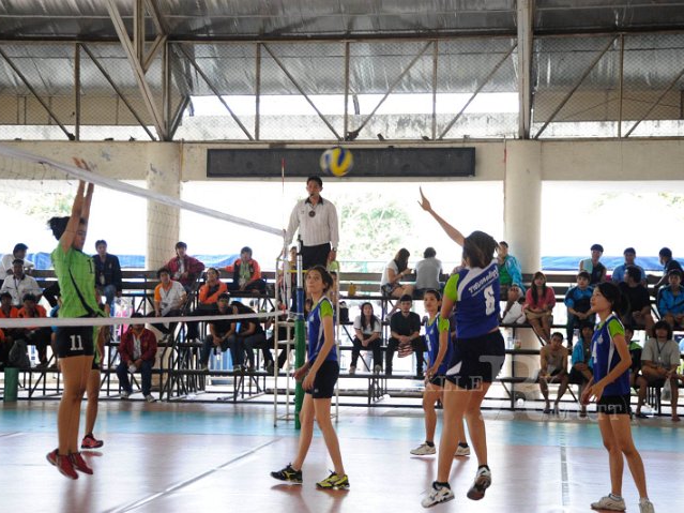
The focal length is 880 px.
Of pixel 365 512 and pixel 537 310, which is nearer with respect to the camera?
pixel 365 512

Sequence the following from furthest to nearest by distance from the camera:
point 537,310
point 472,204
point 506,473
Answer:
point 472,204, point 537,310, point 506,473

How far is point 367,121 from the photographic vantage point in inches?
653

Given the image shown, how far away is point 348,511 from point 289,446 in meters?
3.23

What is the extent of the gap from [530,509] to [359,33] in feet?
39.3

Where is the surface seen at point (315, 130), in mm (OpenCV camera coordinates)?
(-508, -2396, 16687)

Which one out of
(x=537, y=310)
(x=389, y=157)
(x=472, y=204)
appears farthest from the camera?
(x=472, y=204)

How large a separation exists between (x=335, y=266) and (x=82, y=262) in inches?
184

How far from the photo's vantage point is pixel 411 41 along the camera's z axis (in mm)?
16235

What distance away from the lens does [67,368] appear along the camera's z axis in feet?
21.4

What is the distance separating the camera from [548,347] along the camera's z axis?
42.1ft

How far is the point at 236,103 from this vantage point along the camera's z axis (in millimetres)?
16968

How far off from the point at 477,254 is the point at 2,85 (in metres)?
14.0

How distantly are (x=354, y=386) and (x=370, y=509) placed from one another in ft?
40.0

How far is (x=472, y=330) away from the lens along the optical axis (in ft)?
18.9

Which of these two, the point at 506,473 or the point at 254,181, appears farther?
the point at 254,181

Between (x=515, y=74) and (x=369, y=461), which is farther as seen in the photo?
(x=515, y=74)

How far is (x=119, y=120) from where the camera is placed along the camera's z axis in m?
17.1

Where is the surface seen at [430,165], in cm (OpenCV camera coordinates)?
(162, -166, 1605)

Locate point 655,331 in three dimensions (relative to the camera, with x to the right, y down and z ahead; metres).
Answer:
(4.48, 1.07, 12.57)

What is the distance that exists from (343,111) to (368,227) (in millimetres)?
21334

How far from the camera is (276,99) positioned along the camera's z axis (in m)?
16.9

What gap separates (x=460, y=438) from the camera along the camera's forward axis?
8165 millimetres
